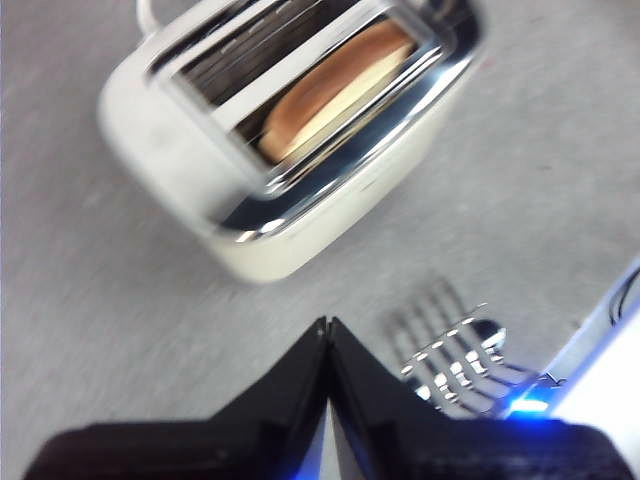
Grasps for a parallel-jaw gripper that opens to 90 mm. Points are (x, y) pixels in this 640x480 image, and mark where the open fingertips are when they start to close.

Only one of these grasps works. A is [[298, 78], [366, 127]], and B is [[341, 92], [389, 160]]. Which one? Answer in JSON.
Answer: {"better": "A", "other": "finger_hits_object"}

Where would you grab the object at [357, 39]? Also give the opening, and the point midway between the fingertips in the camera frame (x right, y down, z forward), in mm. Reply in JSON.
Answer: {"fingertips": [[308, 69], [361, 133]], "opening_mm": 53, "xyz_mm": [4, -85, 275]}

